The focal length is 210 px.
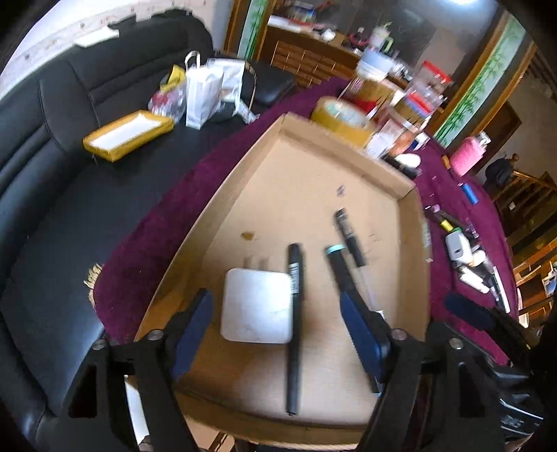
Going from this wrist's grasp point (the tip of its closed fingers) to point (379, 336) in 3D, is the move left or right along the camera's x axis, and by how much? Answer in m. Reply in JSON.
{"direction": "right", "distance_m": 0.041}

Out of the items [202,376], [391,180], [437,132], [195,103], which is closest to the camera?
[202,376]

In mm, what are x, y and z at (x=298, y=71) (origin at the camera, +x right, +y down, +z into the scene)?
(128, -1008, 1042)

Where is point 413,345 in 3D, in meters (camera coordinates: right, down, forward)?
(0.052, 0.043, 0.062)

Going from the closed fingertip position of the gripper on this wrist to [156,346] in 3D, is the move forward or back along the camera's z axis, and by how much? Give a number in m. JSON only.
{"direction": "back", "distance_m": 0.066}

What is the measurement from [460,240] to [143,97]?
1.15 meters

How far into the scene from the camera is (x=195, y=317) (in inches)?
3.43

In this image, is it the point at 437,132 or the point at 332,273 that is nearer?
the point at 332,273

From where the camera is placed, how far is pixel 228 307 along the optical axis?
0.13m

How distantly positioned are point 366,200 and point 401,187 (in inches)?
2.54

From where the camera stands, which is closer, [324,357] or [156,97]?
[324,357]

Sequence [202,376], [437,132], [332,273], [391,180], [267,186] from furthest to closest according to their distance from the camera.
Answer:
1. [437,132]
2. [391,180]
3. [267,186]
4. [332,273]
5. [202,376]

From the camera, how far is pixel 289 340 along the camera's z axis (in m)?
0.14

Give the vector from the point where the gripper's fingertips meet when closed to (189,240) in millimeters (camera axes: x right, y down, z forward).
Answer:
(-59, -30, 5)

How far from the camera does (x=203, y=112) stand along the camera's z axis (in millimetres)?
698

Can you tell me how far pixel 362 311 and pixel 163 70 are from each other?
115.3cm

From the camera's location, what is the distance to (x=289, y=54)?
38.25 inches

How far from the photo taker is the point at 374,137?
32.0cm

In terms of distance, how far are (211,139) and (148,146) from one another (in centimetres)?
24.0

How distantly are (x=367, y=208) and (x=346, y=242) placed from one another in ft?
0.23

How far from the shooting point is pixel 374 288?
19.3cm

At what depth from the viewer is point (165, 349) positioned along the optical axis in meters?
0.07

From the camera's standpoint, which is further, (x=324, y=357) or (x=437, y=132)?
(x=437, y=132)

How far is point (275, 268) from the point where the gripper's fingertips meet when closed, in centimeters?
4.7

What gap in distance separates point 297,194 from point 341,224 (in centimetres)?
5.7

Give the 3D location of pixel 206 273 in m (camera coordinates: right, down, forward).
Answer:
(-0.056, 0.031, 0.160)

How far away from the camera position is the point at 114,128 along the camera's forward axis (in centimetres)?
58.9
